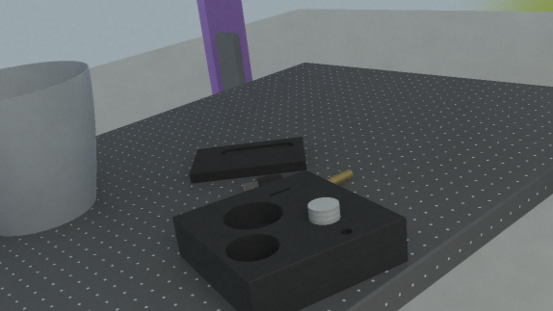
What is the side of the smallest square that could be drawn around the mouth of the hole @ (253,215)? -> ~4.8 centimeters
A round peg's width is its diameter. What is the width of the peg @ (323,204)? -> ~2.3 centimeters
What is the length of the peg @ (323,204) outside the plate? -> ~1.1 centimeters
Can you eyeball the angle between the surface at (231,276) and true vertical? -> ~0°
